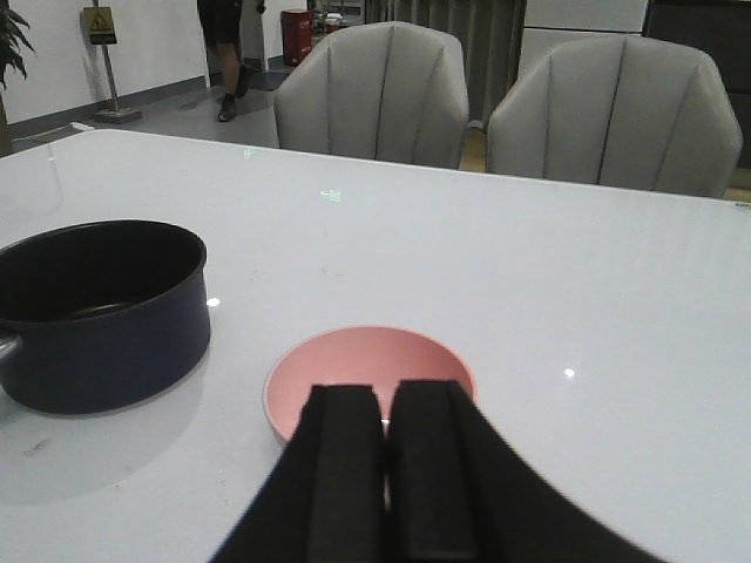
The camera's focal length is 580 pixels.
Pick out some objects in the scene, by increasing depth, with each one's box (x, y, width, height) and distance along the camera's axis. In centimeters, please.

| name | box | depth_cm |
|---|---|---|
| black pot | [0, 221, 210, 193] | 38.8 |
| pink bowl | [263, 326, 212, 116] | 43.1 |
| gray chair | [487, 36, 255, 161] | 122.8 |
| gray chair | [275, 22, 193, 146] | 143.4 |

